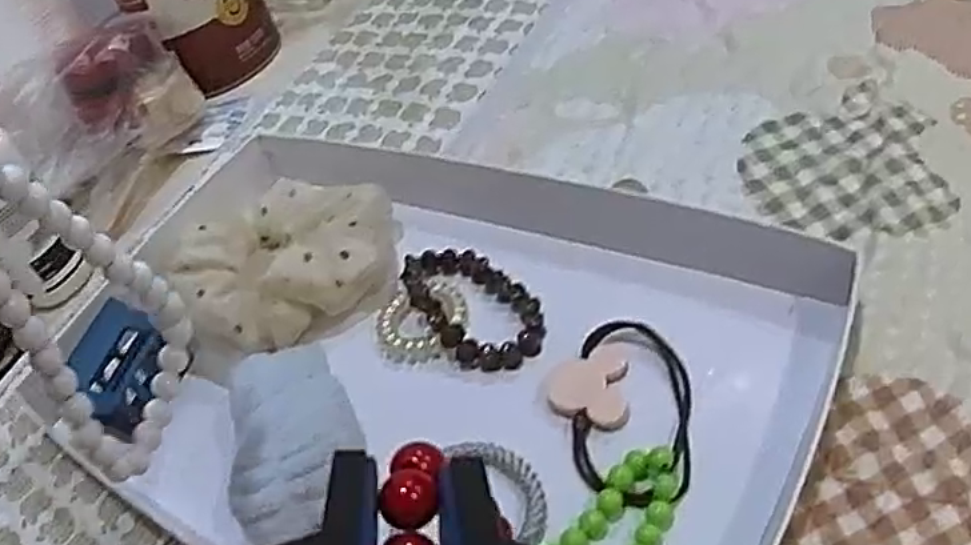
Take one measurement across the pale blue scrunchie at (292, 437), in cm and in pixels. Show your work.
Real size ≈ 5.0 cm
Edge pixels: (229, 464), (356, 415)
Apparent size = √((356 - 229)² + (464 - 415)²) = 136 px
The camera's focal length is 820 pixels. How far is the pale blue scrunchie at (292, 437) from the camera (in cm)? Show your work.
Depth = focal length · real size / apparent size = 820 · 5.0 / 136 = 30.1 cm
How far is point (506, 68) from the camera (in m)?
0.500
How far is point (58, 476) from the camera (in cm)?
37.5
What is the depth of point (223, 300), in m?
0.374
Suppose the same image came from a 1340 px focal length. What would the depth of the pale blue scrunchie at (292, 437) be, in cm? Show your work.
Depth = focal length · real size / apparent size = 1340 · 5.0 / 136 = 49.3 cm
